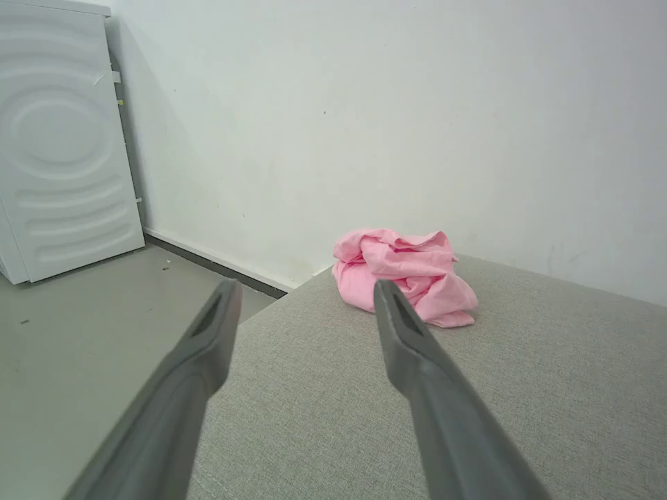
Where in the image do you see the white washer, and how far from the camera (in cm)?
(51,138), 106.8 cm

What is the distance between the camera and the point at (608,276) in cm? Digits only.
60.6

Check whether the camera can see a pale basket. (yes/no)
no

